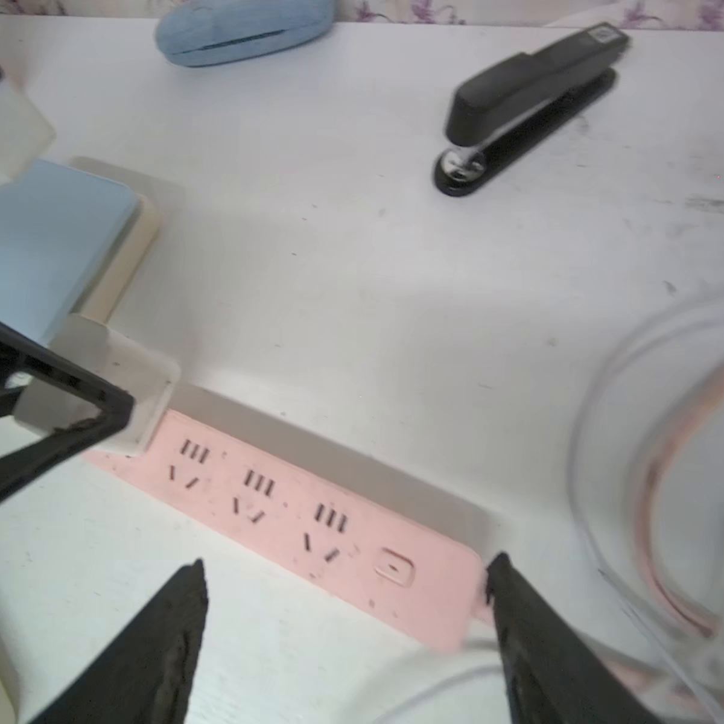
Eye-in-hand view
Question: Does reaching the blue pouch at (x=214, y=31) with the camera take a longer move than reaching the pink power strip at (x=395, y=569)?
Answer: yes

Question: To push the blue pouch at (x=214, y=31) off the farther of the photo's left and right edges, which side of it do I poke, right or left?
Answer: left

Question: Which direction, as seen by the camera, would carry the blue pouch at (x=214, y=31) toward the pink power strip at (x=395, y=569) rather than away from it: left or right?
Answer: right

